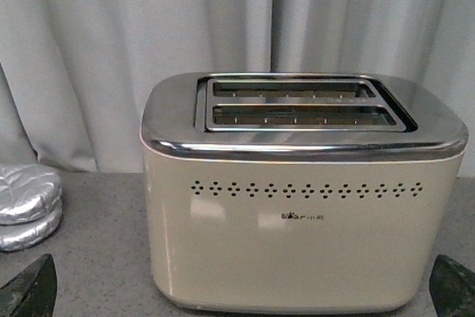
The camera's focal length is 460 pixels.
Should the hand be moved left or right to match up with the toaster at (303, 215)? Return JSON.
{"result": "right"}
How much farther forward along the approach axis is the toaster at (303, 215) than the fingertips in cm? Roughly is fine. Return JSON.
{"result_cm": 20}
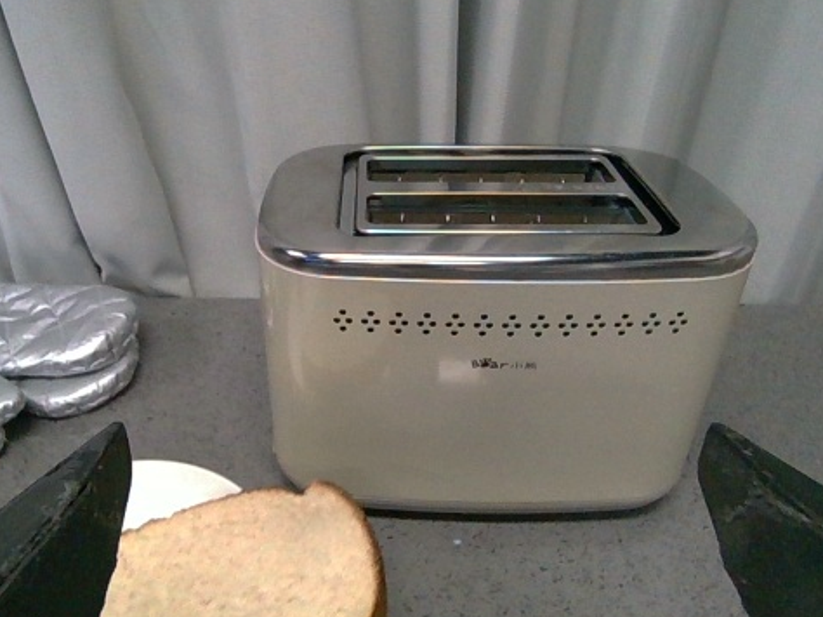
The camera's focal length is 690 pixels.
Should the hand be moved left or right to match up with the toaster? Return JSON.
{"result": "right"}
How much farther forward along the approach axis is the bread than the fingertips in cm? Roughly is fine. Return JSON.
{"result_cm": 11}
